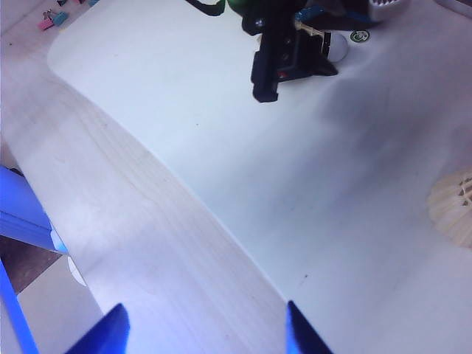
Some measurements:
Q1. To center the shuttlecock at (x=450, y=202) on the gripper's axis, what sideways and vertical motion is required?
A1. Move the gripper 6.3 in to the right and 2.5 in down.

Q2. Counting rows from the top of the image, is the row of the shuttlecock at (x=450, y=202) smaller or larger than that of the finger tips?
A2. The row number is smaller for the shuttlecock at (x=450, y=202).

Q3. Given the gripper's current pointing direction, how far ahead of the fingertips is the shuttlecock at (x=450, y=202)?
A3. Around 5.6 in to go.

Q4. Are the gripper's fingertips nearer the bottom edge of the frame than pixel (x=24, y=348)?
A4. No.

